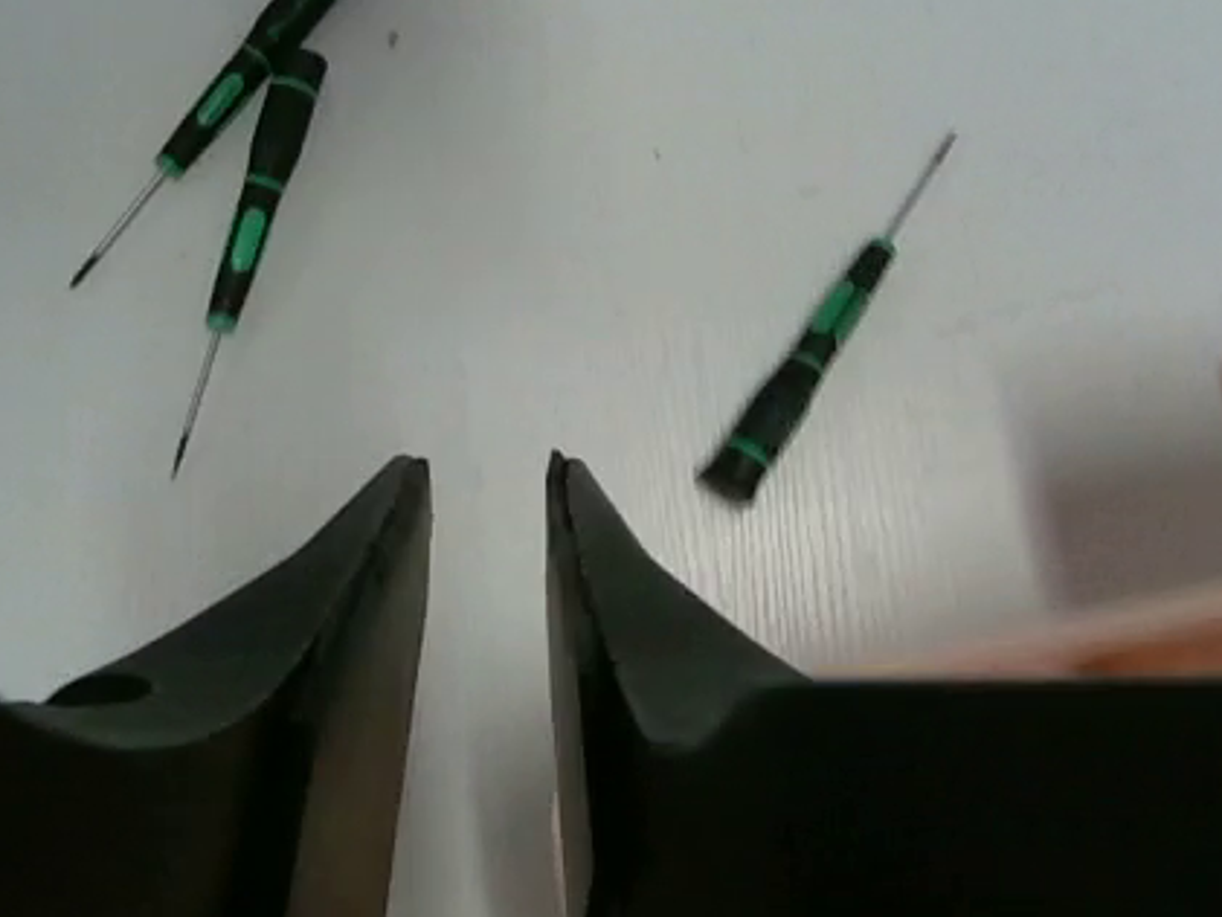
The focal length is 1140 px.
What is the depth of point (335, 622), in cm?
9.5
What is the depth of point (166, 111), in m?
0.395
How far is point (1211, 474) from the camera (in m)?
0.348
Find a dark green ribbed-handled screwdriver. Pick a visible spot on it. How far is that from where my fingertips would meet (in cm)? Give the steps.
Where the fingertips would meet: pixel (486, 483), depth ≈ 14.9 cm
Dark green ribbed-handled screwdriver: pixel (291, 94), depth ≈ 37.9 cm
Ahead = object depth − fingertip depth = 37.9 − 14.9 = 23.0 cm
Right of the fingertips ≈ -7.5 cm
Down from the fingertips ≈ -10.4 cm
Straight-line distance = √(ahead² + right² + down²) = √(23.0² + (-7.5)² + (-10.4)²) = 26.3 cm
